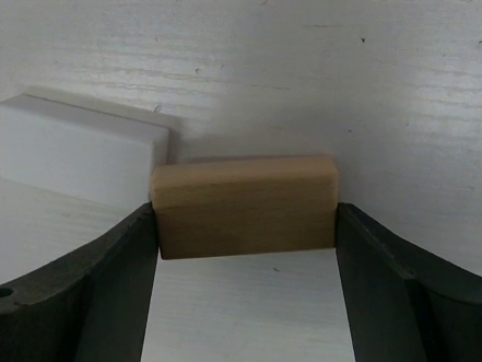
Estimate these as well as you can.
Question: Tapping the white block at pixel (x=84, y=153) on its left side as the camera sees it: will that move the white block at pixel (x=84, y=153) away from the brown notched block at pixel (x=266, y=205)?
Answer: no

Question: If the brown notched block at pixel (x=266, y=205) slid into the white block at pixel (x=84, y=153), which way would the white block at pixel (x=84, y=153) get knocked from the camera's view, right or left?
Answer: left

